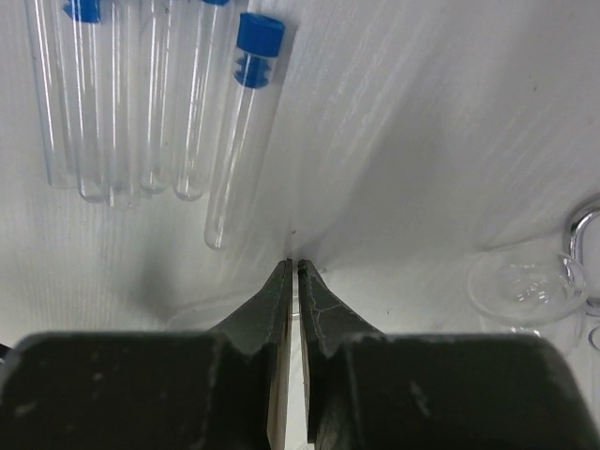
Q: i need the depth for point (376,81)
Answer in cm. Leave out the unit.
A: 11.0
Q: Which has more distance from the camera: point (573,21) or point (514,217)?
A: point (514,217)
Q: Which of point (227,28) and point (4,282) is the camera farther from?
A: point (4,282)
